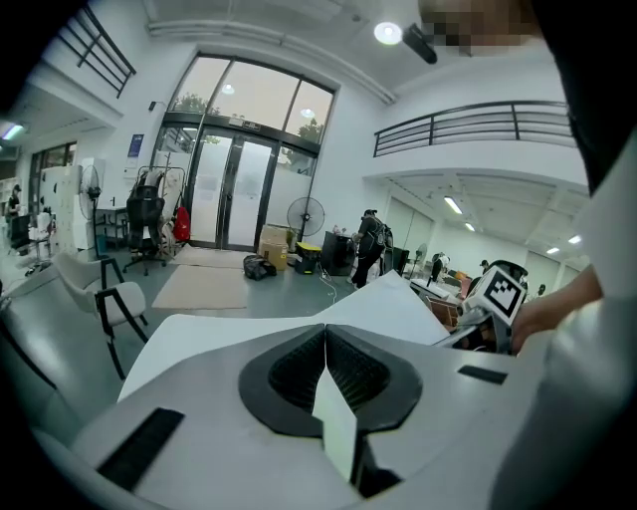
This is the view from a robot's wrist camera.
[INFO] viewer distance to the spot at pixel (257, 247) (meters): 3.2
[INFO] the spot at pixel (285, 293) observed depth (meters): 2.0
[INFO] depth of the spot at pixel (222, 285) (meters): 1.8
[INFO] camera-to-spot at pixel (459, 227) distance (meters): 4.6
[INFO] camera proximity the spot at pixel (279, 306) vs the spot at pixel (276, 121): spot at pixel (279, 306)
